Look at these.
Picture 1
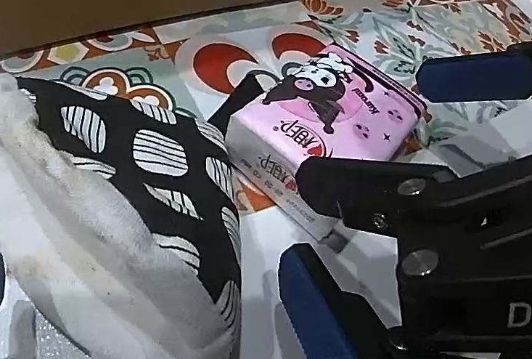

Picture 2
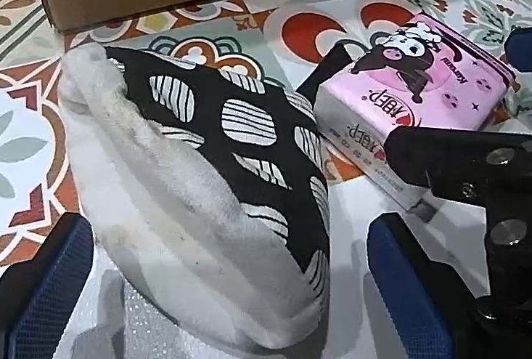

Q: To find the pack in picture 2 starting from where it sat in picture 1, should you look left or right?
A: right
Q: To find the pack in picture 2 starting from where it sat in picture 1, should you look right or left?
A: right
